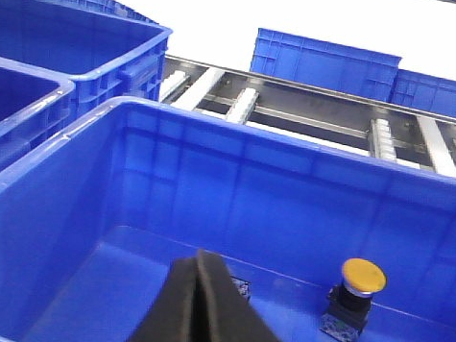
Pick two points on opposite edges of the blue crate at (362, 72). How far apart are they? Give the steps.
True span ~ 34.3 cm
Opposite edges: (254, 49), (393, 79)
Span in pixels = sqrt((393 - 254)**2 + (79 - 49)**2) = 142 px
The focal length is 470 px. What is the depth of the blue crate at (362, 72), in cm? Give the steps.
Distance from the camera = focal length * true span / span in pixels = 470 * 34.3 / 142 = 113.5 cm
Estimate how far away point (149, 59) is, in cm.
65.7
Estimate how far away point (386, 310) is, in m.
0.471
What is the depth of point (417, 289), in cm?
45.8
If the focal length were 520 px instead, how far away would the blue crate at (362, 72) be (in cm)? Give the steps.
Distance from the camera = focal length * true span / span in pixels = 520 * 34.3 / 142 = 125.6 cm
